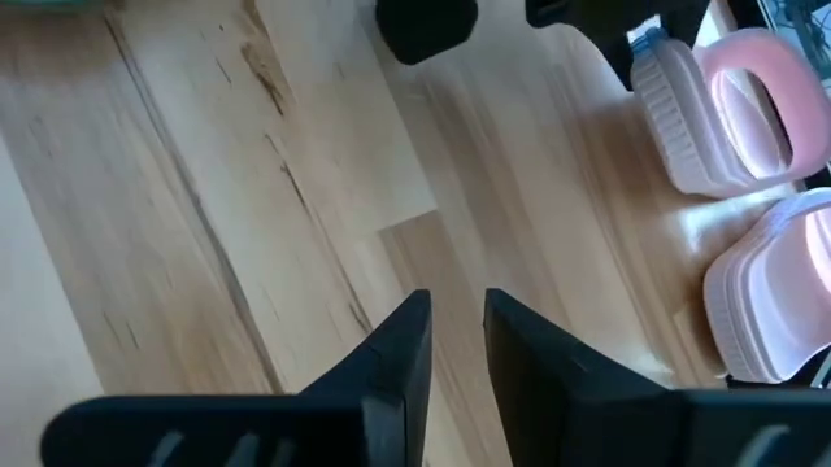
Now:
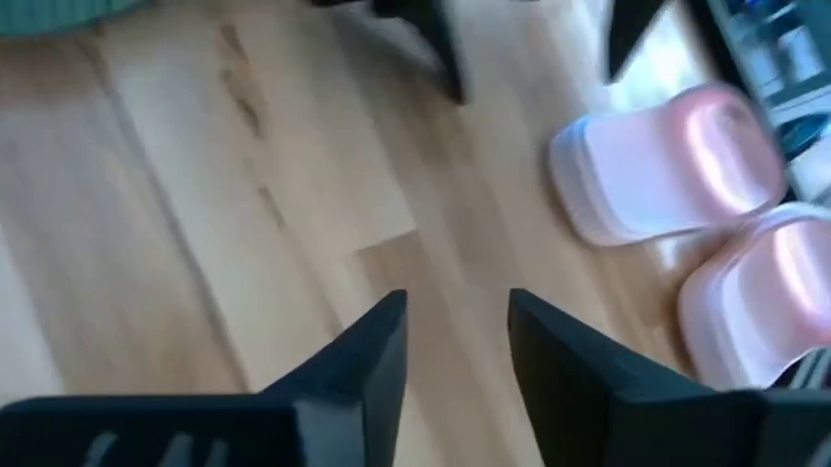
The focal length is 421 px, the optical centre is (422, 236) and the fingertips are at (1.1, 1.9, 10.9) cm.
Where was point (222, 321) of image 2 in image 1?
[244, 302]
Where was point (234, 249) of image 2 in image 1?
[256, 228]
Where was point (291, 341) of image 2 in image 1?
[312, 321]
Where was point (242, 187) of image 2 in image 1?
[264, 165]
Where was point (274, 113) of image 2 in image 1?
[295, 89]
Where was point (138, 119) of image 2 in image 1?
[158, 94]
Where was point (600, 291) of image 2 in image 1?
[622, 273]
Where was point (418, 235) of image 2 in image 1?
[439, 215]
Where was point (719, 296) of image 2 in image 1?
[745, 283]
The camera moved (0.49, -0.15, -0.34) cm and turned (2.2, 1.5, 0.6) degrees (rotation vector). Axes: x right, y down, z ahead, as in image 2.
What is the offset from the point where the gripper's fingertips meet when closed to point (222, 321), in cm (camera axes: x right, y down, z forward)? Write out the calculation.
In image 1: (244, 302)
Lens distortion: small
Without the rotation = (244, 302) rotated by (-2.2, -1.5, -0.6) degrees = (230, 321)
Parallax in x = 230 − 222 = 8 px, too small to triangulate
Estimated depth ≈ 14.4 cm
Right of the camera = (x − centre x) × depth ÷ focal length = (222 − 422) × 14.4 ÷ 421 = -6.8 cm
Down from the camera = (y − centre y) × depth ÷ focal length = (321 − 236) × 14.4 ÷ 421 = 2.9 cm
Offset = (right, down, depth) − fingertips = (-6.8, 2.9, 14.4) − (1.1, 1.9, 10.9) = (-7.9, 1.0, 3.5) cm
Would closing now pinch that exact spot? no
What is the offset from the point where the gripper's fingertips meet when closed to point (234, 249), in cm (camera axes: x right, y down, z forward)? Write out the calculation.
In image 1: (256, 228)
Lens distortion: small
Without the rotation = (256, 228) rotated by (-2.2, -1.5, -0.6) degrees = (243, 246)
Parallax in x = 243 − 234 = 9 px, too small to triangulate
Estimated depth ≈ 15.1 cm
Right of the camera = (x − centre x) × depth ÷ focal length = (234 − 422) × 15.1 ÷ 421 = -6.7 cm
Down from the camera = (y − centre y) × depth ÷ focal length = (249 − 236) × 15.1 ÷ 421 = 0.5 cm
Offset = (right, down, depth) − fingertips = (-6.7, 0.5, 15.1) − (1.1, 1.9, 10.9) = (-7.8, -1.4, 4.2) cm
Would closing now pinch that exact spot? no
